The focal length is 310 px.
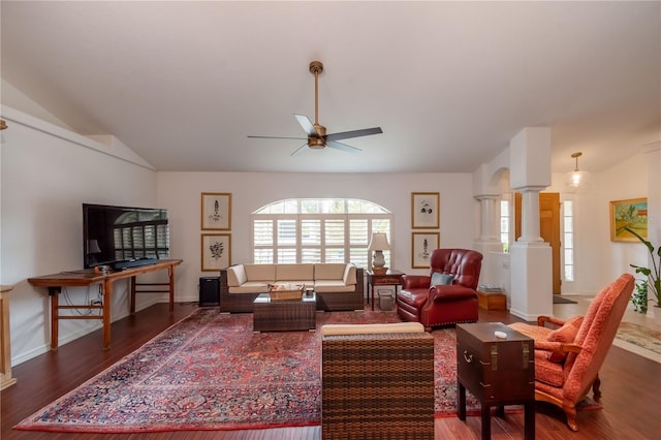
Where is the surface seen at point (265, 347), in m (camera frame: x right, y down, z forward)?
(-0.74, 1.46, 3.50)

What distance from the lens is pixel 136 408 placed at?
7.69 ft

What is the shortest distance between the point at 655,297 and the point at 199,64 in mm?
7053

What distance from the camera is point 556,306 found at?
535 cm

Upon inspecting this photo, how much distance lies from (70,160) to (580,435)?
567 centimetres

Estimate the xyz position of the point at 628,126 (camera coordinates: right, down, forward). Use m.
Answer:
(4.40, -1.38, 4.53)

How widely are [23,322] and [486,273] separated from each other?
668cm

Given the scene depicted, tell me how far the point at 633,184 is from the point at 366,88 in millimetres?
5419

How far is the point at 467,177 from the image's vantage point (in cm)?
614

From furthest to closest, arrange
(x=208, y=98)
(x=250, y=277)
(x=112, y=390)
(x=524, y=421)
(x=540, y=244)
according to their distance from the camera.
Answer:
(x=250, y=277) > (x=540, y=244) > (x=208, y=98) > (x=112, y=390) > (x=524, y=421)

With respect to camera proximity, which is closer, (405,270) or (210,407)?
(210,407)

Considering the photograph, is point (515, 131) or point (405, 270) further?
point (405, 270)

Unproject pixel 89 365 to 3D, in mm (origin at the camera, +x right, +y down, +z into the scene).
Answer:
(-2429, 1461, 3090)

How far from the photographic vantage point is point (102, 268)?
3.68m

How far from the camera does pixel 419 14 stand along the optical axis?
278 cm

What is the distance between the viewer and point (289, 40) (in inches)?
120

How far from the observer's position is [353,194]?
6066mm

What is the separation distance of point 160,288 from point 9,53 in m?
3.94

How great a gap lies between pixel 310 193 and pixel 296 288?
2.36m

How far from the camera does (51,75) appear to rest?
336 cm

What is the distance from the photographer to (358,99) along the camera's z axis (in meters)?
3.90

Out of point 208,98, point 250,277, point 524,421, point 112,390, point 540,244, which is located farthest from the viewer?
point 250,277

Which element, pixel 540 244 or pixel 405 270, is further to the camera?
pixel 405 270
